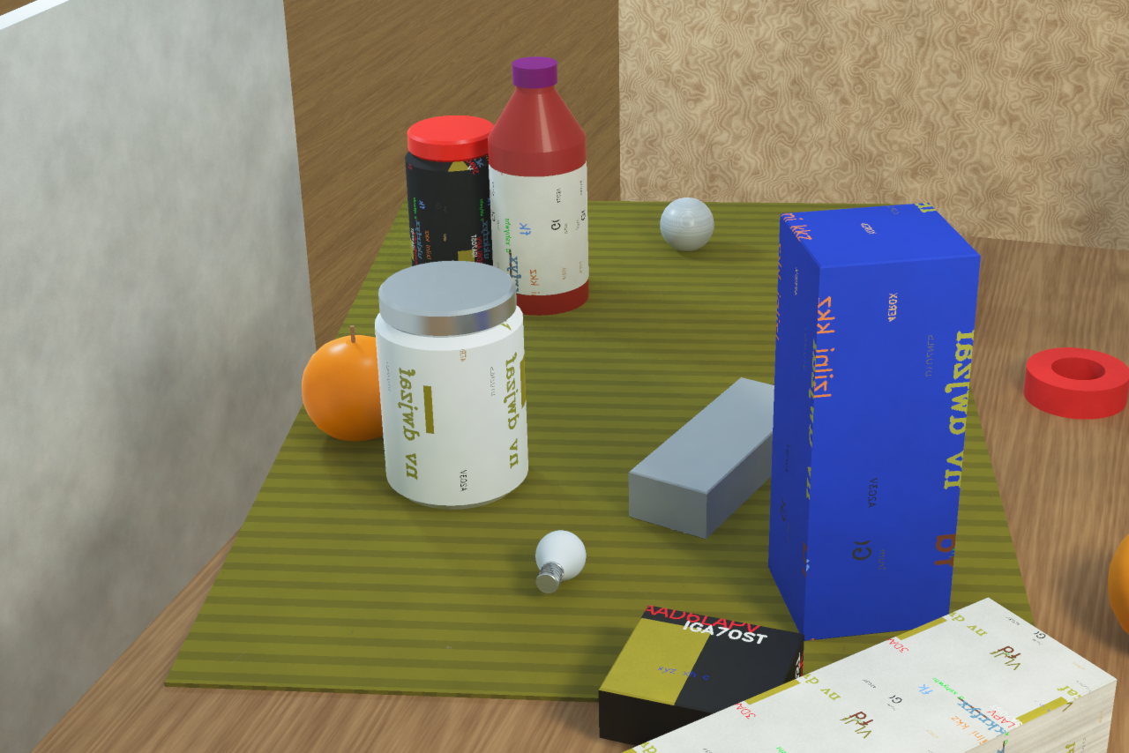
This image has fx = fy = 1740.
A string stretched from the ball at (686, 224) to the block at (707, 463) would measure 36.3 cm.
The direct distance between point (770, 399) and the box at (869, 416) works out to 21.9 cm.
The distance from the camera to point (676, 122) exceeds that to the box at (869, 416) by 82.4 cm.
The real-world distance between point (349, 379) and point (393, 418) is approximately 6.5 cm.
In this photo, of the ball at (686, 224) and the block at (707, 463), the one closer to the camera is the block.
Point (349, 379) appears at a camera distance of 99.5 cm.
